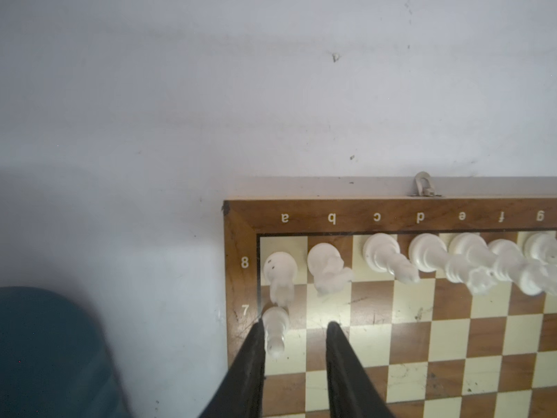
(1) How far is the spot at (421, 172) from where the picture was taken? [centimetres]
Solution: About 13.7cm
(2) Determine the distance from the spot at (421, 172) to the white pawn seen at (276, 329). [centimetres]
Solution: About 12.0cm
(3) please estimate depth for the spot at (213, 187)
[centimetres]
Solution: About 13.6cm
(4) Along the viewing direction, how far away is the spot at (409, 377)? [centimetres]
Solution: About 14.1cm
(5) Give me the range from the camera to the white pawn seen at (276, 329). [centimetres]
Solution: About 12.3cm
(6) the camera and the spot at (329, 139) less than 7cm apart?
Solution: No
